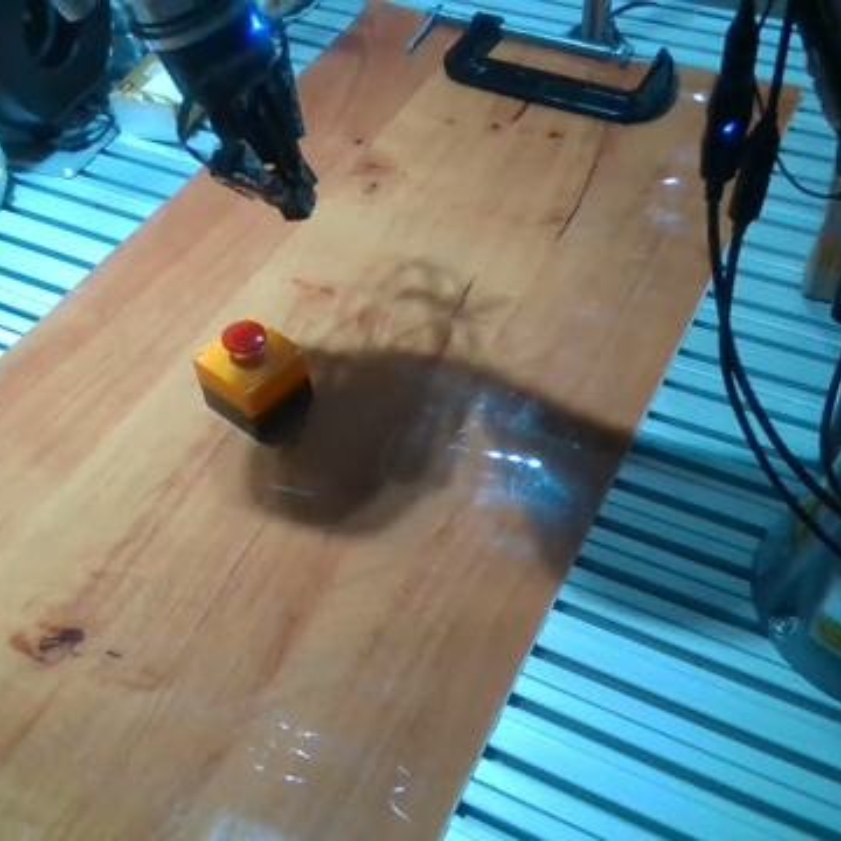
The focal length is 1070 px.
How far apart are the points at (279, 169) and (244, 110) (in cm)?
5.5
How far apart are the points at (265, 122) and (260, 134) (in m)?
0.012
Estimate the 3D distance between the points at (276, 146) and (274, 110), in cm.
2.7
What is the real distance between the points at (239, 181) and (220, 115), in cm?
4.8
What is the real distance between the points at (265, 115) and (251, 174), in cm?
4.4
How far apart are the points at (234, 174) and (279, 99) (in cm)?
7.7
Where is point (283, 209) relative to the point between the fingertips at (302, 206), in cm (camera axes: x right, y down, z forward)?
-1.2, 0.6, -2.2
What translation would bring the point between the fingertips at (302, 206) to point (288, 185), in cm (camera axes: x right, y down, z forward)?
-0.7, -1.0, -3.3
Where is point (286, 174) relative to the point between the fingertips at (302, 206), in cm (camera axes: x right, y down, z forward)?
-0.7, -1.5, -4.6
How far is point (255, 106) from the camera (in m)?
0.763
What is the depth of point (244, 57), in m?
0.723
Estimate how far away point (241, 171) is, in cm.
75.2
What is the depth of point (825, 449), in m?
0.729
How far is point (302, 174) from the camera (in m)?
0.836
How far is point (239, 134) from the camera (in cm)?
75.6
